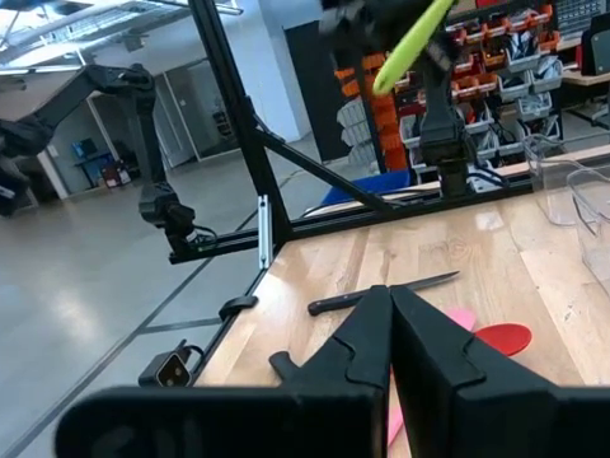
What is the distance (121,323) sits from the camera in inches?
110.73

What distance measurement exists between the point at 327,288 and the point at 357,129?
2418 mm

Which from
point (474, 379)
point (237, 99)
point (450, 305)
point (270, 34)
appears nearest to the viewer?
point (474, 379)

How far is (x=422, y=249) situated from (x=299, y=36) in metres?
4.530

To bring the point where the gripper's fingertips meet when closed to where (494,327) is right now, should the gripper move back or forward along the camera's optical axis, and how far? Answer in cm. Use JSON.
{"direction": "forward", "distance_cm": 27.9}

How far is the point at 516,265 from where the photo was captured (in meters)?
0.517

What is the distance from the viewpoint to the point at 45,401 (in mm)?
2237

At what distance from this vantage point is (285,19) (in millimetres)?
5085

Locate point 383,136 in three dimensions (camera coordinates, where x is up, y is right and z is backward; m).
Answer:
(0.636, 0.544, -2.808)

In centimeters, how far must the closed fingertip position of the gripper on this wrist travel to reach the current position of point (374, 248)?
60.4

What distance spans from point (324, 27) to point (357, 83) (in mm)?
2381

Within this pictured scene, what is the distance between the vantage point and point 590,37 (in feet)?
6.007

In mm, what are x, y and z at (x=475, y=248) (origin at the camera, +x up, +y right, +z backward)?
(-29, 255, -590)

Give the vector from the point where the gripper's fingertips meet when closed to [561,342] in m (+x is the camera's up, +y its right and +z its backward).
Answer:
(-0.091, 0.226, -0.265)

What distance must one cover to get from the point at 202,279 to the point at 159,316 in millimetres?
457

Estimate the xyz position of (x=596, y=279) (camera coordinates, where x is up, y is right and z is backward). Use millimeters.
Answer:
(-58, 335, -438)

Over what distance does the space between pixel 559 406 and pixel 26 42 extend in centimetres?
636.5

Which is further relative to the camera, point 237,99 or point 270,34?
point 270,34

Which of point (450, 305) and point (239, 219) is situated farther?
point (239, 219)

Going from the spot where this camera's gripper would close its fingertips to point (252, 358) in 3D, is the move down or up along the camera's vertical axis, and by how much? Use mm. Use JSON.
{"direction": "down", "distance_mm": 143}

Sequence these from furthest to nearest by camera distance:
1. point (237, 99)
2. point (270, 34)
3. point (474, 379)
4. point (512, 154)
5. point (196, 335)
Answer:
point (270, 34) > point (196, 335) > point (512, 154) > point (237, 99) > point (474, 379)

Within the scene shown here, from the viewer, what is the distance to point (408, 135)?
2366 mm

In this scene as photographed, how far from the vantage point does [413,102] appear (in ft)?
8.190

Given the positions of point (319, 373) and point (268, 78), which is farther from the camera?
point (268, 78)

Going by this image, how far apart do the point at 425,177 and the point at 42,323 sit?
2.991 m

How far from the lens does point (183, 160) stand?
5791 mm

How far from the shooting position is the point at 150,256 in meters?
4.026
